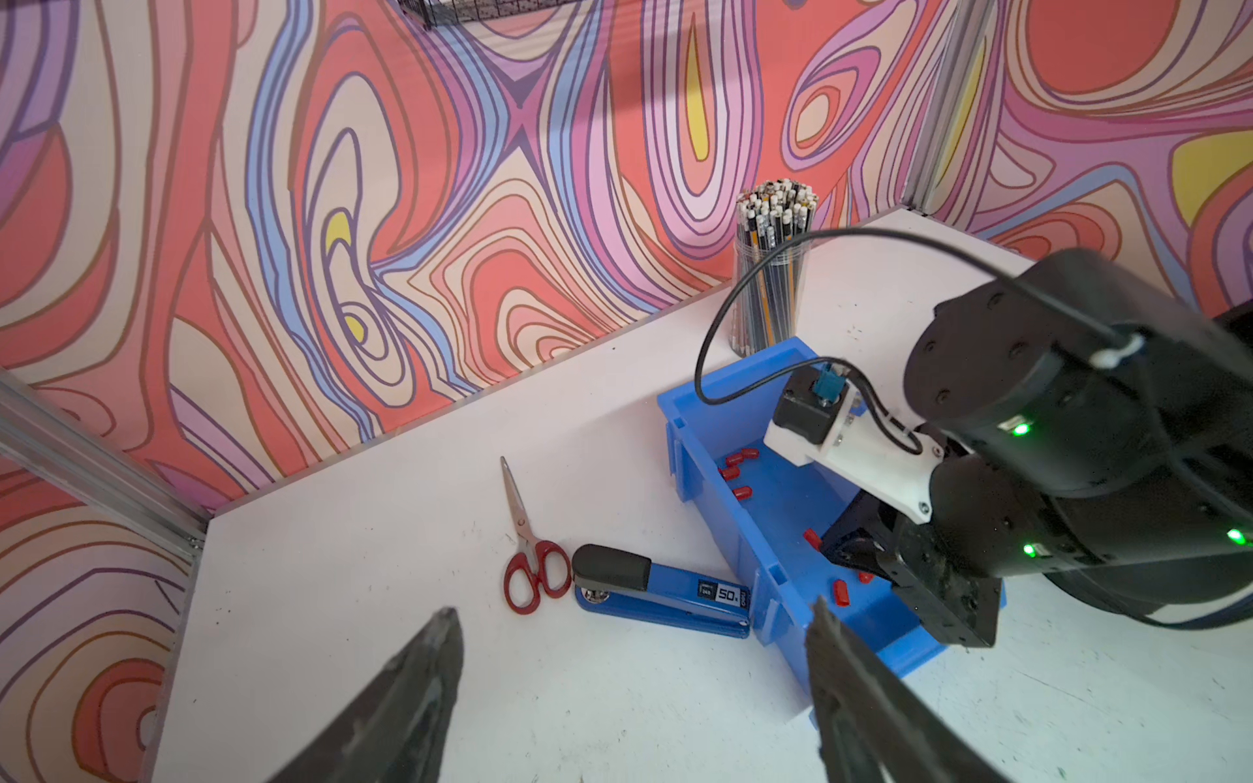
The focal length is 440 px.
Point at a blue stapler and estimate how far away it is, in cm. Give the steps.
Position in the image: (667, 592)
Edge pixels: (573, 574), (749, 608)
Apparent span = sqrt((749 - 573)^2 + (608 - 574)^2) = 179 px
True span ≈ 14.0 cm
Distance from the camera = focal length * true span / apparent span = 440 * 14.0 / 179 = 34.4 cm
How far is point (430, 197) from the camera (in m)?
0.473
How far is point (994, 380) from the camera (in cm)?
15.1
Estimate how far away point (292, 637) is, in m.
0.407
